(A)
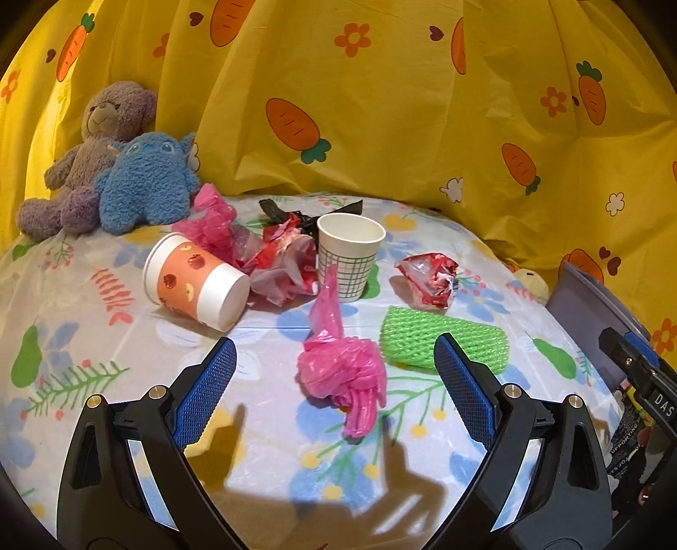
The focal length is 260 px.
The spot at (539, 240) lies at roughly 580 mm from the camera.
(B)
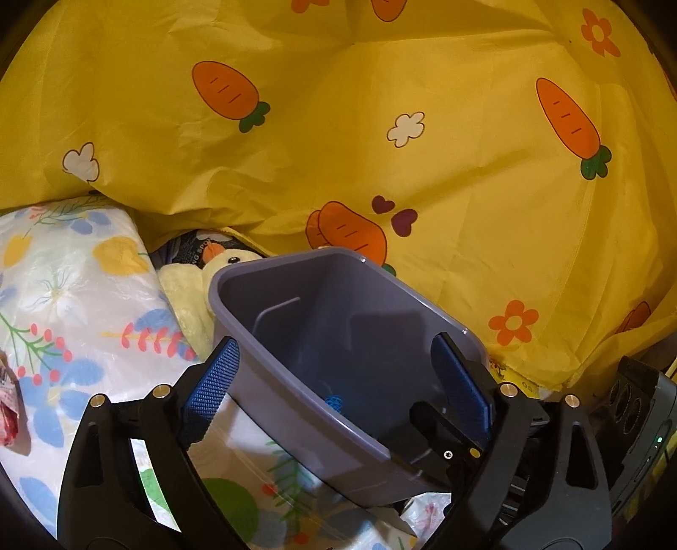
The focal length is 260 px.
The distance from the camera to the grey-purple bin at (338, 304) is 361 mm.
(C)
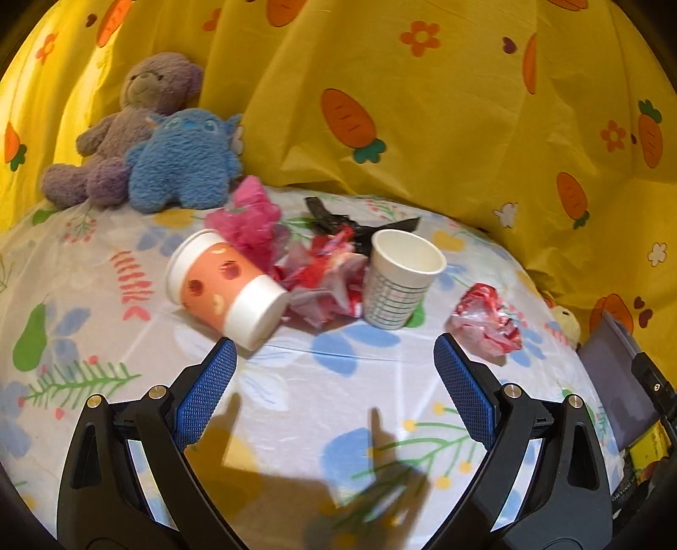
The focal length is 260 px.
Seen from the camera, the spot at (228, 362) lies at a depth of 104 mm.
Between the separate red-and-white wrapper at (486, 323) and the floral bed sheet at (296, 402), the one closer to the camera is the floral bed sheet.
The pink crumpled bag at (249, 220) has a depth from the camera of 201 mm.
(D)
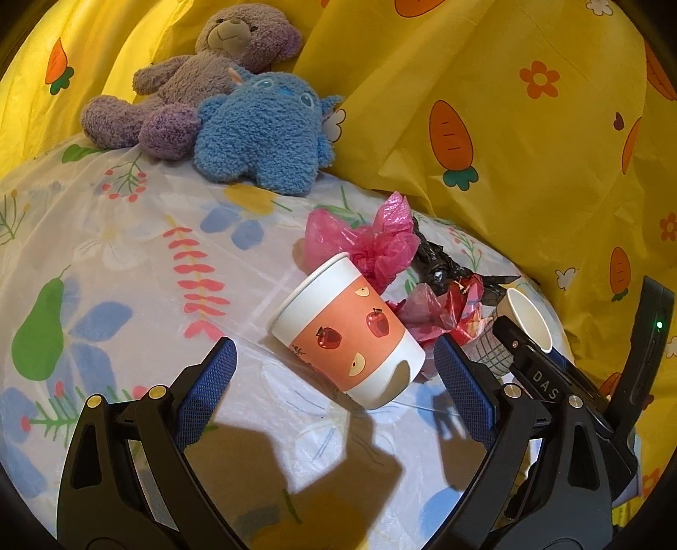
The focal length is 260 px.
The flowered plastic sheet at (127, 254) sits 161 mm from the camera.
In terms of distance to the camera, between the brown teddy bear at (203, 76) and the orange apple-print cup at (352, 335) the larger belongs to the brown teddy bear.
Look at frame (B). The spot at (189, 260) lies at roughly 436 mm from the camera.
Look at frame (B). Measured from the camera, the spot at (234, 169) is 436 mm away.
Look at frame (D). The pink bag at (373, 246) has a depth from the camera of 186 mm.
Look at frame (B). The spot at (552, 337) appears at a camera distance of 295 mm.
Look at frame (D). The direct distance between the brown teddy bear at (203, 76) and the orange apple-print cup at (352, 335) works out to 445 mm.
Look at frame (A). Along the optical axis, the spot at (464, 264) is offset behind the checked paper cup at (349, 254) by 150 mm.
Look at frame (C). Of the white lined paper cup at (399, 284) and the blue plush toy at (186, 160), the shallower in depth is the white lined paper cup.
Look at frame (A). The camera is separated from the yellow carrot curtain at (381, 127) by 430 mm.
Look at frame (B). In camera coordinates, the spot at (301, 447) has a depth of 148 mm.
